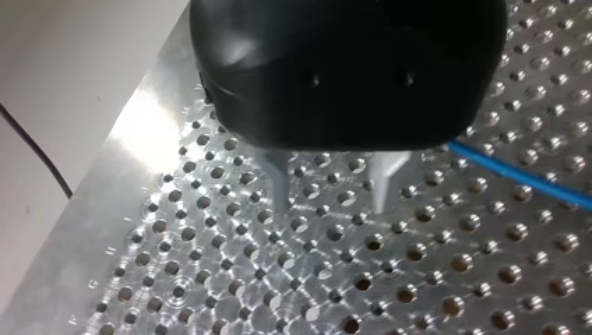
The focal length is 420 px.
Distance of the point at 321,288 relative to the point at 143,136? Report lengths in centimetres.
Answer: The distance is about 15.9 centimetres.
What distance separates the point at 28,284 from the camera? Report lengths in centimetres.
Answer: Its depth is about 25.1 centimetres.
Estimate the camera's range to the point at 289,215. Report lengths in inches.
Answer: Depth: 8.9 inches.
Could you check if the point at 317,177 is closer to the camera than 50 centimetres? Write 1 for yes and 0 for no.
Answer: 1
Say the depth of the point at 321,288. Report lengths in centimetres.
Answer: Estimated at 20.7 centimetres.
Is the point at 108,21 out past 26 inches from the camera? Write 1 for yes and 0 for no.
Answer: 1
